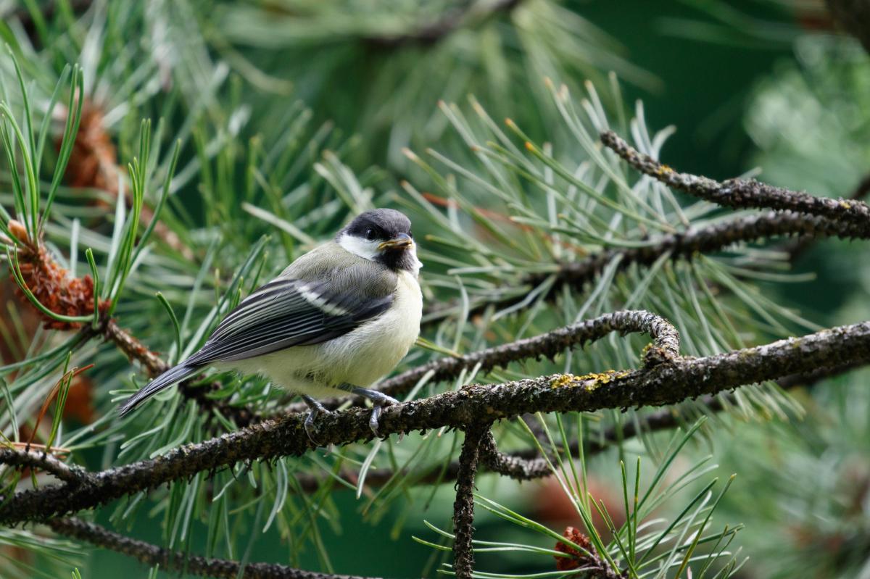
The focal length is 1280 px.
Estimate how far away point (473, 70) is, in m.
0.681
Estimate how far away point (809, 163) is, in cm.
63.9
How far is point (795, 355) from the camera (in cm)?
31.8
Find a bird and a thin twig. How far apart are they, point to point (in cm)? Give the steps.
Bird: at (322, 321), depth ~ 47.5 cm
Thin twig: at (184, 386), depth ~ 41.9 cm
Difference in the image plane ~ 4.5 cm
Depth difference = 47.5 - 41.9 = 5.6 cm
Total distance = sqrt(difference in the image plane**2 + depth difference**2) = sqrt(4.5**2 + 5.6**2) = 7.2 cm
